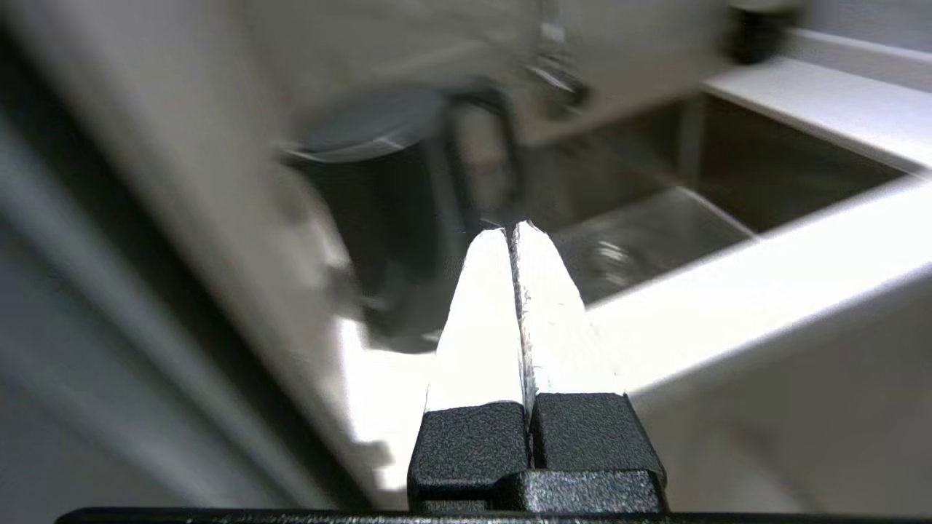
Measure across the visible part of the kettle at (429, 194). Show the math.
Real size: about 18.7 cm
Edge pixels: (342, 239), (518, 149)
Size in the image = sqrt((518 - 342)^2 + (239 - 149)^2) = 198 px
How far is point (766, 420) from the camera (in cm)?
51.5
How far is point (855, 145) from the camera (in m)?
0.601
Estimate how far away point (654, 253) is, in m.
0.823
